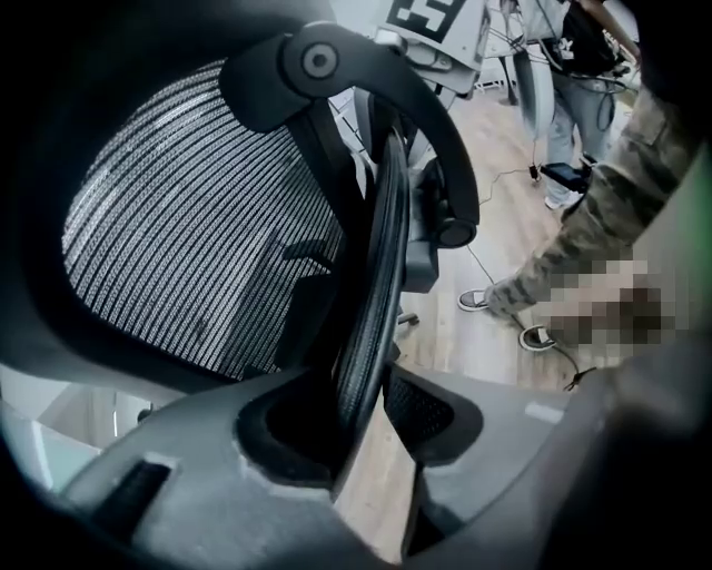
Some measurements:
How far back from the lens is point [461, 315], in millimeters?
Somewhere near 783 mm.
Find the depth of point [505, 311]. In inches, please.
Somewhere near 23.0 in.
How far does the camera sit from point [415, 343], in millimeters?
Maybe 864 mm.
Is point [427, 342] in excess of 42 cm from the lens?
Yes.
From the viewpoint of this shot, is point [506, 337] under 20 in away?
No.
